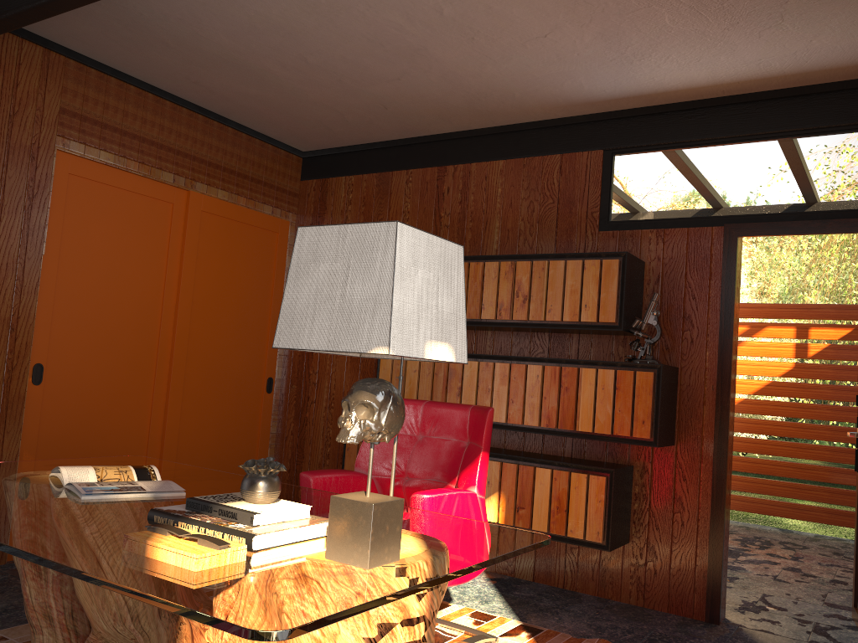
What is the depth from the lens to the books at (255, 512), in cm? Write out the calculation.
Edges: (187, 498), (307, 518)
Actual size across the view ≈ 31.0 cm
Size in the image = √((307 - 187)² + (518 - 498)²) = 122 px
Focal length ≈ 740 px
Distance = focal length · actual size / size in the image = 740 · 31.0 / 122 = 188.0 cm
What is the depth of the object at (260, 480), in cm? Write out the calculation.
Edges: (263, 458), (263, 504)
Actual size across the view ≈ 11.7 cm
Size in the image = 504 - 458 = 46 px
Distance = focal length · actual size / size in the image = 740 · 11.7 / 46 = 188.2 cm
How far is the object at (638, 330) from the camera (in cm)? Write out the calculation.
Edges: (654, 293), (647, 363)
Actual size across the view ≈ 34.9 cm
Size in the image = √((654 - 647)² + (363 - 293)²) = 70 px
Distance = focal length · actual size / size in the image = 740 · 34.9 / 70 = 368.9 cm
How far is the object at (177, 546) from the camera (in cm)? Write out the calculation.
Edges: (123, 539), (245, 561)
Actual size across the view ≈ 26.5 cm
Size in the image = √((245 - 123)² + (561 - 539)²) = 124 px
Distance = focal length · actual size / size in the image = 740 · 26.5 / 124 = 158.1 cm
